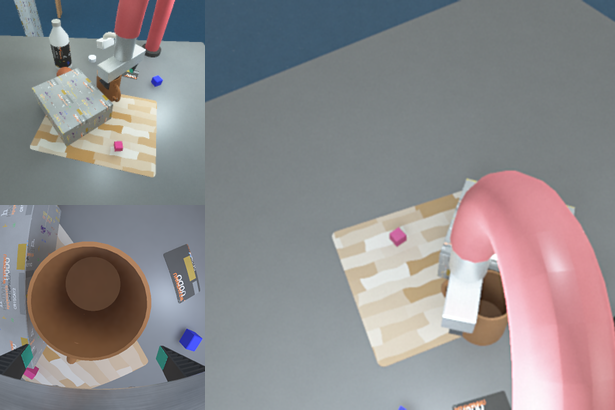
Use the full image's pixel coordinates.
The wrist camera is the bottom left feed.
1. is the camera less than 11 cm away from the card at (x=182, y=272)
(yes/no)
No.
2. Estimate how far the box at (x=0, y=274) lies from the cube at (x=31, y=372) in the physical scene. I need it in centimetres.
20.0 cm.
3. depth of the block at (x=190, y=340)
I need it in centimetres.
19.2 cm.
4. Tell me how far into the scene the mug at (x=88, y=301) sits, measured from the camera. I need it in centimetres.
18.4 cm.
